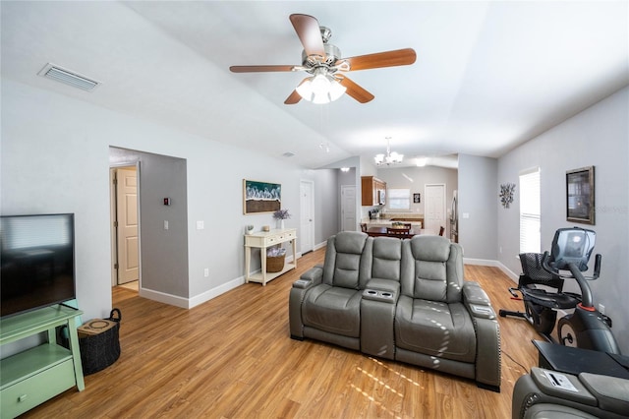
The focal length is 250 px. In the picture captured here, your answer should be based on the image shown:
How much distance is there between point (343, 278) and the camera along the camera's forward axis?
9.96 ft

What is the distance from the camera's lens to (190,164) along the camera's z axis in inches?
141

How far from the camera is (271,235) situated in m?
4.69

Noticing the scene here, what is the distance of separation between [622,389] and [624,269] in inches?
63.0

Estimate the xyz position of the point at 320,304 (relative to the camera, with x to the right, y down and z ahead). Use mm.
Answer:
(65, 969, 2576)

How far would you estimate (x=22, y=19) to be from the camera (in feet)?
5.32

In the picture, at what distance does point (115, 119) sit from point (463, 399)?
4.13m

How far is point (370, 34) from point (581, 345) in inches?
114

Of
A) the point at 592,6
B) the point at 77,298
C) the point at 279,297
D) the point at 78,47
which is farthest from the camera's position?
the point at 279,297

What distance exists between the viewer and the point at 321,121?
4.04 m

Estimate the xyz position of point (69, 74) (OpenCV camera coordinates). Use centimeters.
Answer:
(-202, -111, 208)

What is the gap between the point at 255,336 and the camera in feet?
9.36

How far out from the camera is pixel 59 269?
2027 mm

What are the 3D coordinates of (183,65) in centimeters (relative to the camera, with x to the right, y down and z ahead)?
(-119, -131, 229)

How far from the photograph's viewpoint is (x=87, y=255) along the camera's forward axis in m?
2.52

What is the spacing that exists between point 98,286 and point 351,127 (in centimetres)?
395

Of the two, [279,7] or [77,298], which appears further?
[77,298]

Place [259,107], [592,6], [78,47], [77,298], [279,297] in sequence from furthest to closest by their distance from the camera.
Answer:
[279,297]
[259,107]
[77,298]
[78,47]
[592,6]

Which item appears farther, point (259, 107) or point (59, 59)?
point (259, 107)

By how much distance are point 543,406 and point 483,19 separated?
7.28 ft

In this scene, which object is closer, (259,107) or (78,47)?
(78,47)

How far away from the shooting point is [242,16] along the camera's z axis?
5.67 ft

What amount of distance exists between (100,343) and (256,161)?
11.5ft
